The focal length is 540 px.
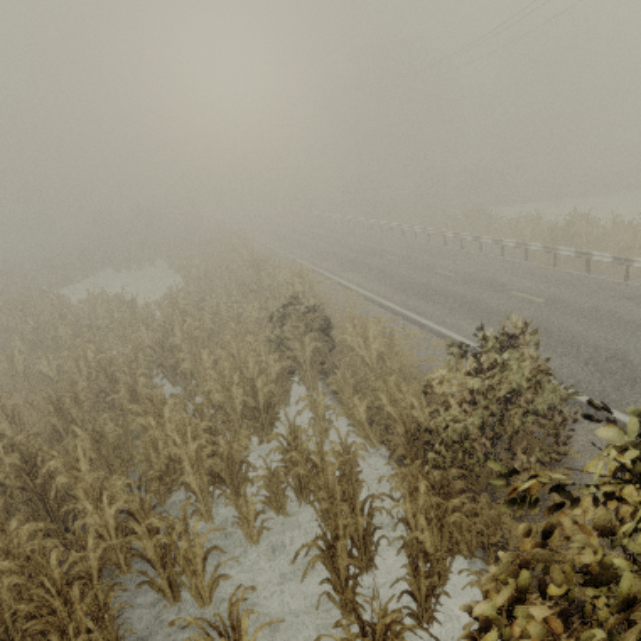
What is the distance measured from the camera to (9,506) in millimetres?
9871

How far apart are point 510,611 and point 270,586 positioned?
4.54 m

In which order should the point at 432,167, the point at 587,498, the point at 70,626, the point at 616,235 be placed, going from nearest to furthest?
the point at 587,498
the point at 70,626
the point at 616,235
the point at 432,167

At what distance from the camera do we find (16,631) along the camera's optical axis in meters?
6.89

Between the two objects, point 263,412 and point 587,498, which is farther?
point 263,412

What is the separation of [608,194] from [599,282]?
34285mm

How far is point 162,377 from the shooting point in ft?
52.3

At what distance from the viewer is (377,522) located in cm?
843

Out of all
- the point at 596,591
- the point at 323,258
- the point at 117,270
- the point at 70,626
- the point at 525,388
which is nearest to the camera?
the point at 596,591

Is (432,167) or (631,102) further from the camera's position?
(631,102)

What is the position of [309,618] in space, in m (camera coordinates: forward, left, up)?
(6.73, 0.15, -3.94)

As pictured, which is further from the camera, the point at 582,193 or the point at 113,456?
the point at 582,193

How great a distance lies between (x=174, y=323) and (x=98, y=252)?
3193cm

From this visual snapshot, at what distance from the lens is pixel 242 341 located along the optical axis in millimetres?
14958

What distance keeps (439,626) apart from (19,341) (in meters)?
17.3
